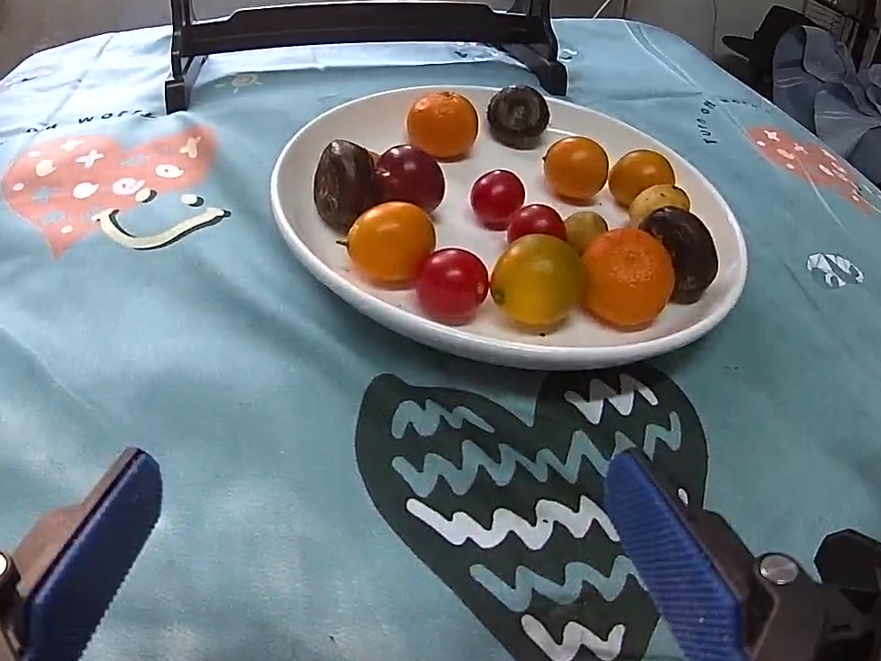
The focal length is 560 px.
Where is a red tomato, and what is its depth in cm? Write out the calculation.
Pixel: (453, 281)
Endpoints: (419, 269), (484, 301)
Size in pixels = √((484 − 419)² + (301 − 269)²) = 72 px
Actual size ≈ 3.0 cm
Distance from the camera = focal length × actual size / size in pixels = 560 × 3.0 / 72 = 23.3 cm
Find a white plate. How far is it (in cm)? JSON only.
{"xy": [373, 122], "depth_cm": 34.7}
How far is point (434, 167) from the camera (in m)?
0.276
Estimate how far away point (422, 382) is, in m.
0.221
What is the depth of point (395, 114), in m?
0.356
